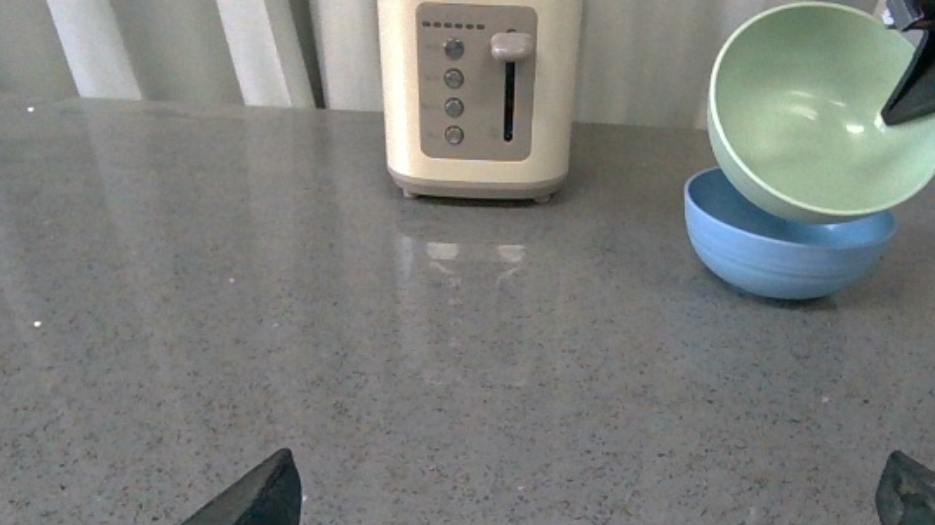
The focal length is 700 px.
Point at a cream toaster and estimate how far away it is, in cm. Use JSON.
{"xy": [477, 70], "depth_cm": 49.6}
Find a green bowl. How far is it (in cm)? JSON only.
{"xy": [822, 112], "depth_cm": 46.5}
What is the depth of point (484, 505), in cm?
29.8
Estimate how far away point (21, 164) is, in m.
0.620
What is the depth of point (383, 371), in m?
0.377
